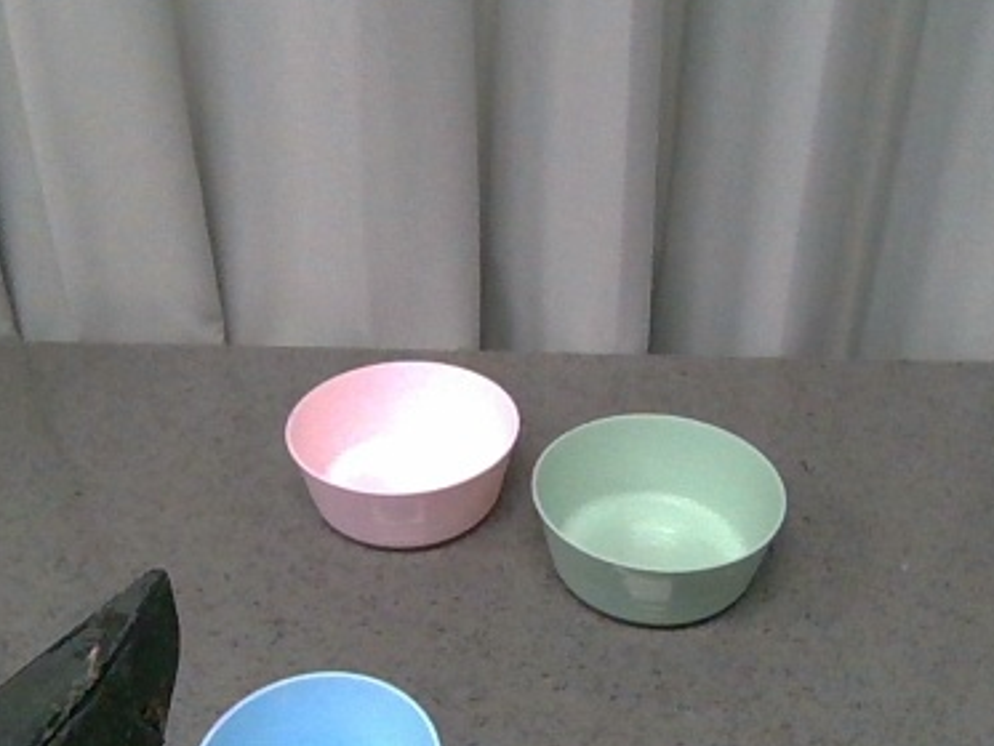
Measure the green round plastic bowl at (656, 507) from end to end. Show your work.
Physical size ≈ 11.4 cm
Edge pixels: (542, 519), (782, 519)
Apparent size = 782 - 542 = 240 px
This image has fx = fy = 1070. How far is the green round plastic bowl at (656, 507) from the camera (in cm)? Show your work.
Depth = focal length * physical size / apparent size = 1070 * 11.4 / 240 = 50.8 cm
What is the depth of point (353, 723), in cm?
36.1
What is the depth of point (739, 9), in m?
0.626
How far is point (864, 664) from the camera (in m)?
0.466
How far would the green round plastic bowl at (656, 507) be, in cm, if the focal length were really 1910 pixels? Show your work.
Depth = focal length * physical size / apparent size = 1910 * 11.4 / 240 = 90.7 cm
